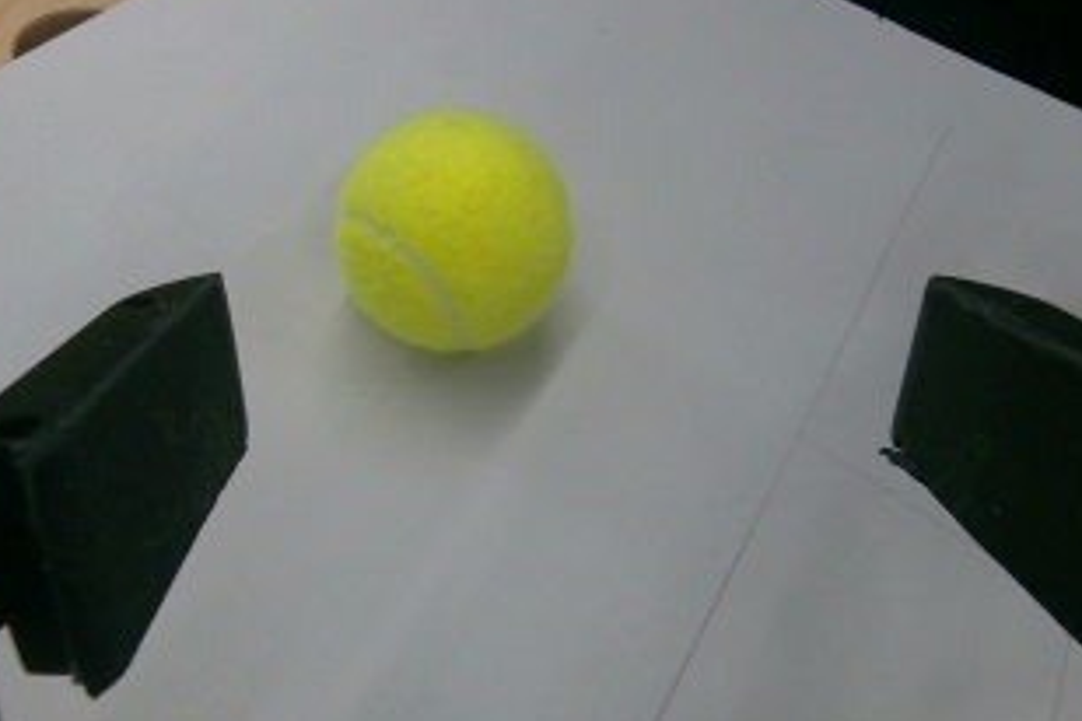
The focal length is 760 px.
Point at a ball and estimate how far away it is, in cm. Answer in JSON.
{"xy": [456, 229], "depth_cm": 18.7}
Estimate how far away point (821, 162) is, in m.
0.311
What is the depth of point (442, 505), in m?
0.210
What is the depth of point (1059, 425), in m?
0.073
